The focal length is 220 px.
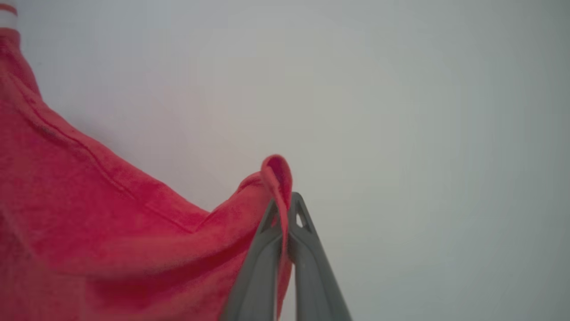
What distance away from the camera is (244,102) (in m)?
0.32

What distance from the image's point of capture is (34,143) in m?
0.18
